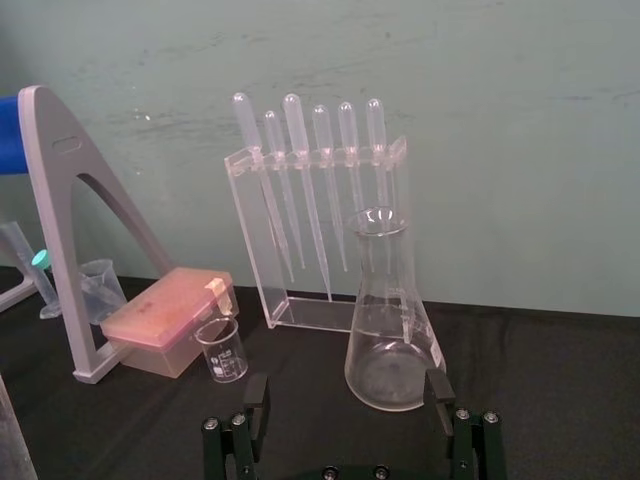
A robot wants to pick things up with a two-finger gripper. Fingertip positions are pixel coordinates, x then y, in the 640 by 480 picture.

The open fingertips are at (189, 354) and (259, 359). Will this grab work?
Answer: Yes

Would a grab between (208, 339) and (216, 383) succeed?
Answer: Yes

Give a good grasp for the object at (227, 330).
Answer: [[194, 366], [255, 341]]

